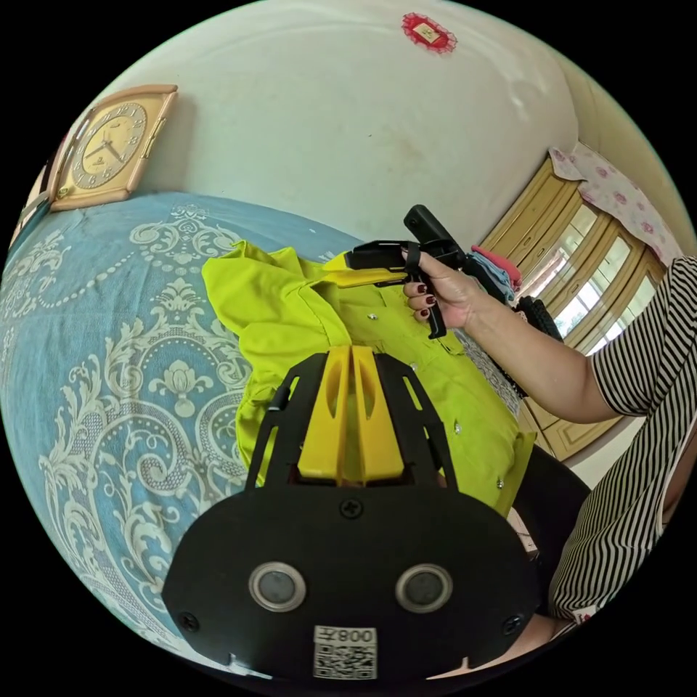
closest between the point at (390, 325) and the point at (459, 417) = point at (459, 417)
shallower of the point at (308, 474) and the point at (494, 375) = point at (308, 474)
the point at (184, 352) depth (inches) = 8
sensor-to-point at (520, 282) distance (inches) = 44
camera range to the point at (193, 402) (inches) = 7
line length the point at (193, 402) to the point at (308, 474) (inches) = 7
